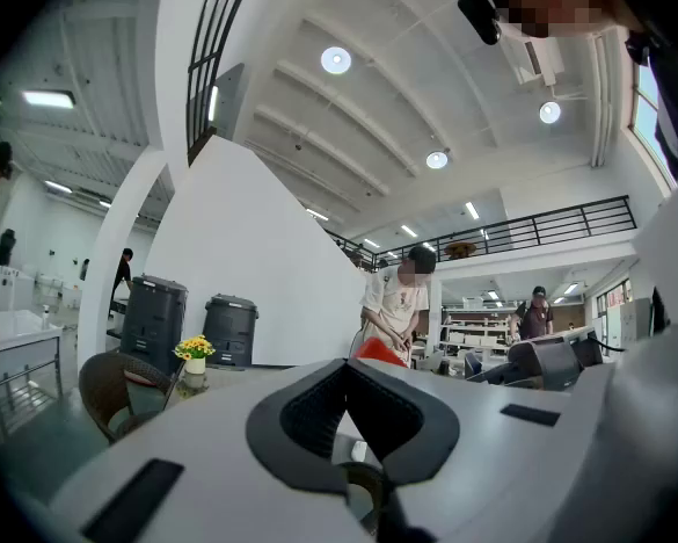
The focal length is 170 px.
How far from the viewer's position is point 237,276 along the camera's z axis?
2298mm

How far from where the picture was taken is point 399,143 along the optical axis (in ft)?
15.14

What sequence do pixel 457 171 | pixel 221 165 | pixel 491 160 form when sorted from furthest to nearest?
pixel 457 171 > pixel 491 160 > pixel 221 165

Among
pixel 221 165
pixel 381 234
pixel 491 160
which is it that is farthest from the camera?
pixel 381 234

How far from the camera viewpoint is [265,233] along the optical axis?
8.732 feet

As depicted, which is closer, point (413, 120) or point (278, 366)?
point (278, 366)

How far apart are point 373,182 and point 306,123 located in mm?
3036

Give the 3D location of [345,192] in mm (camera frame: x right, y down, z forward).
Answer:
(273, -3257, 6820)

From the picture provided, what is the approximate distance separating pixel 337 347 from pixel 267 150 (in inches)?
249.03

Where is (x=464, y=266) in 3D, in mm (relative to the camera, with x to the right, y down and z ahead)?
(3191, -146, 3896)

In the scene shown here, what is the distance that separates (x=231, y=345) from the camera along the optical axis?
1571mm

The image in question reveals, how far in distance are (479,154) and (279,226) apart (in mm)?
6164

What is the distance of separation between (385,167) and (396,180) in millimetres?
737

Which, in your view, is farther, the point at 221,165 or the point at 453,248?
the point at 453,248

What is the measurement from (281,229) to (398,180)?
5.25 metres

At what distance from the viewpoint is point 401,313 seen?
4.172 ft

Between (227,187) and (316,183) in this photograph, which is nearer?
(227,187)

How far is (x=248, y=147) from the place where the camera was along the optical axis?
4887 millimetres

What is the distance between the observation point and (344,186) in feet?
21.46

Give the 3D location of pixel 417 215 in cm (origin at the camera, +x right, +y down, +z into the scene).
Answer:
(278.2, -201.0, 574.2)

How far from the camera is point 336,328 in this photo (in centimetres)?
330.3

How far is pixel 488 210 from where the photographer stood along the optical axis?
17.284 ft

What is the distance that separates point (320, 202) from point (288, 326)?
6.15m
